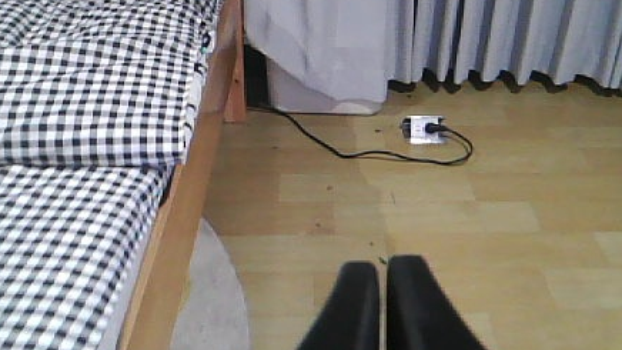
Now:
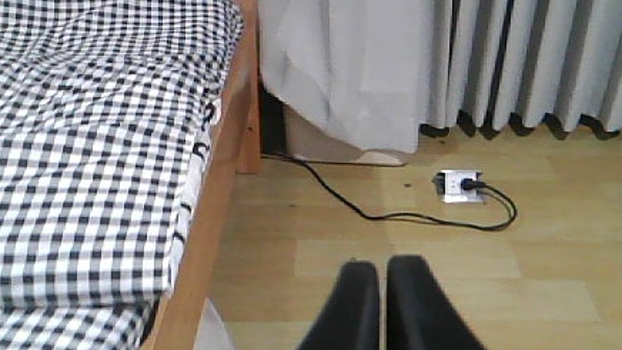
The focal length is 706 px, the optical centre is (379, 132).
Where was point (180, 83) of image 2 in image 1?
[182, 14]
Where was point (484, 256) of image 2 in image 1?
[443, 185]
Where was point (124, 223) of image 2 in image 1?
[147, 105]
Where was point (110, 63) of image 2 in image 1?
[122, 0]
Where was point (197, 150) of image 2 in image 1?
[198, 68]
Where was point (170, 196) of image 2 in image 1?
[181, 90]
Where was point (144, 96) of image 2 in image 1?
[154, 21]
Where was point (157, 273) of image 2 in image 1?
[174, 140]
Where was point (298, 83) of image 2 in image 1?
[279, 38]
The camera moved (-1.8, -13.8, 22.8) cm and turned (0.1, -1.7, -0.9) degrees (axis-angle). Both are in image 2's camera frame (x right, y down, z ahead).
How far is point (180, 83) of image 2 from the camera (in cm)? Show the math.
Match in image 1: (182, 14)
Lens distortion: small
Without the rotation = (182, 14) rotated by (-0.1, 1.7, 0.9) degrees = (206, 13)
Shift in y = 13 - 83 = -70 px
Pixels from centre = 13 - 132 = -119 px
Depth = (focal length * move down - pixels from centre * move ahead) / shift = (706 * (-13.8) - (-119) * 22.8) / (-70) = (-9742.8 - (-2713.2)) / (-70) = -7029.6 / (-70) = 100.4 cm
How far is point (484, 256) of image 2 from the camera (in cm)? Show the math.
Match in image 1: (443, 185)
Lens distortion: small
Without the rotation = (443, 185) rotated by (-0.1, 1.7, 0.9) degrees = (463, 188)
Shift in y = 188 - 256 = -68 px
Pixels from centre = 188 - 132 = 56 px
Depth = (focal length * move down - pixels from centre * move ahead) / shift = (706 * (-13.8) - 56 * 22.8) / (-68) = (-9742.8 - 1276.8) / (-68) = -11019.6 / (-68) = 162.1 cm
